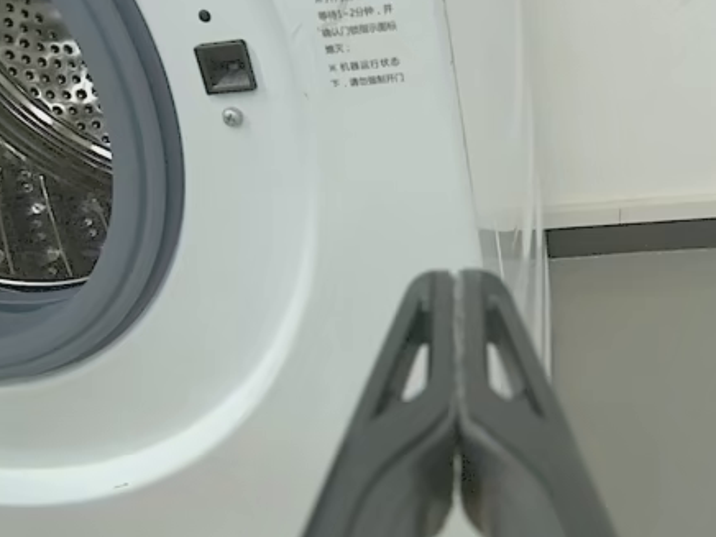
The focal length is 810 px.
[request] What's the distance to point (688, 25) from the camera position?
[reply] 33.4 inches.
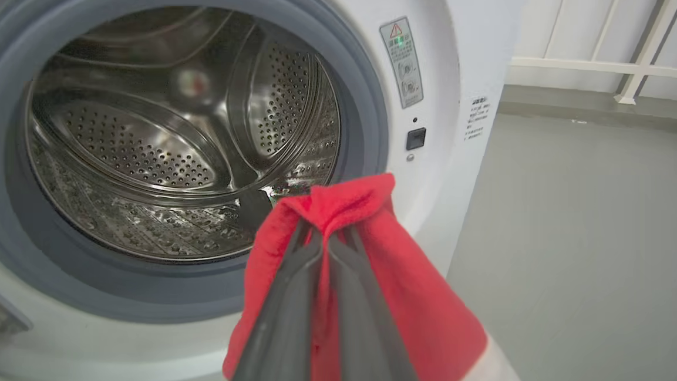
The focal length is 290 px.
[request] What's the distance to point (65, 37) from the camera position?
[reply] 6.2 inches.
